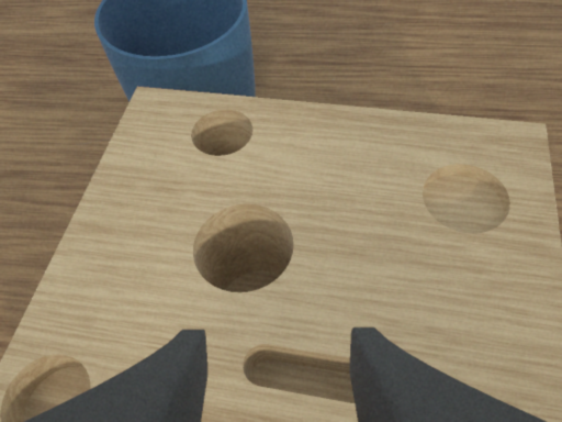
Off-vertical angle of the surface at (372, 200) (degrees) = 90
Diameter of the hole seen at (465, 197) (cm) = 3.2
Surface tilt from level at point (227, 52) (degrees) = 89
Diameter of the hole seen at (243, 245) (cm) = 3.7
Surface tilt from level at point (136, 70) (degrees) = 89
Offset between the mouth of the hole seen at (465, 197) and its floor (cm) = 0.7
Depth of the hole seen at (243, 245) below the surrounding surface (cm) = 5.7
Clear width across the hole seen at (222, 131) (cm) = 2.7
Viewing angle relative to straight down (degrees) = 34
